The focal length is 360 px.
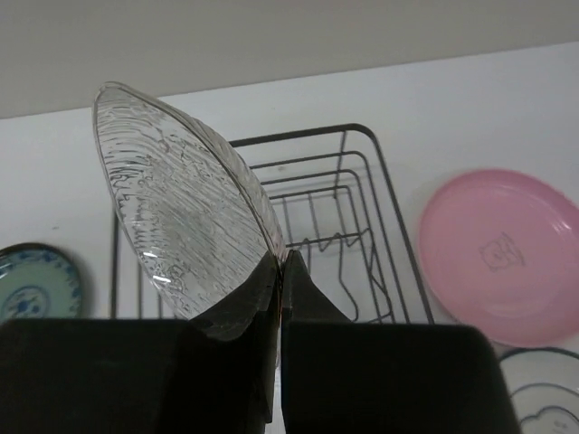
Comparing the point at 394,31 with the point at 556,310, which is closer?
the point at 556,310

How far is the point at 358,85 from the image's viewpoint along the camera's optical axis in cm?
50.3

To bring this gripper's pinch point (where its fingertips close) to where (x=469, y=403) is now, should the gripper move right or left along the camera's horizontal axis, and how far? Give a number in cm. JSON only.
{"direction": "right", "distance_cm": 2.0}

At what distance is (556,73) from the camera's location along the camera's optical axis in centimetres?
50.1

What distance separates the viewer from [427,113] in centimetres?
48.2

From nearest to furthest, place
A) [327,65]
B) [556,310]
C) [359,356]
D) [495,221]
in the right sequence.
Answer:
[359,356] < [556,310] < [495,221] < [327,65]

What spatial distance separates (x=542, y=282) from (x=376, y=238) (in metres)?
0.185

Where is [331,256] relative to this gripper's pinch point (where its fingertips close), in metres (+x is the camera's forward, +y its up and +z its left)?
(0.261, -0.029, -0.045)

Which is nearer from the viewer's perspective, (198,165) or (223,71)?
(198,165)

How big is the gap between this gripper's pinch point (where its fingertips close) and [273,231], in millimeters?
13

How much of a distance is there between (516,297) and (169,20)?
0.495 m

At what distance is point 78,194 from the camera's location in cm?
45.0

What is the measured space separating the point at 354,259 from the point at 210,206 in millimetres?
255

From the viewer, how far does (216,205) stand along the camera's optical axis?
18.2cm

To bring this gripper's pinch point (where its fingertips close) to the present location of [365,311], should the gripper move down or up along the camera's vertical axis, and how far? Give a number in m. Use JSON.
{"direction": "down", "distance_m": 0.086}

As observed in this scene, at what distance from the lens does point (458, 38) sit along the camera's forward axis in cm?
48.5

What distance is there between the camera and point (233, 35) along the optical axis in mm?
432

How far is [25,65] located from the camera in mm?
426

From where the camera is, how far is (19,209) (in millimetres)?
444

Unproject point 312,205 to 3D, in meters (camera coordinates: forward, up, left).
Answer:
(0.435, 0.011, -0.018)

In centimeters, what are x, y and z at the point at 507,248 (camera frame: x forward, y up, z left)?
(40.3, -3.9, -24.0)

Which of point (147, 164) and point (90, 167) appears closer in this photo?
point (147, 164)

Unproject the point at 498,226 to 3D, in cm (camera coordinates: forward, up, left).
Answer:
(41.3, -1.4, -23.5)

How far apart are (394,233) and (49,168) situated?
45.5 cm

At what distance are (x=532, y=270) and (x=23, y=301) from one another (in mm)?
572

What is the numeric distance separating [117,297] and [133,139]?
27.3 centimetres

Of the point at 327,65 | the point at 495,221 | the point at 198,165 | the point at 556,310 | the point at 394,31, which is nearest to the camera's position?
the point at 198,165
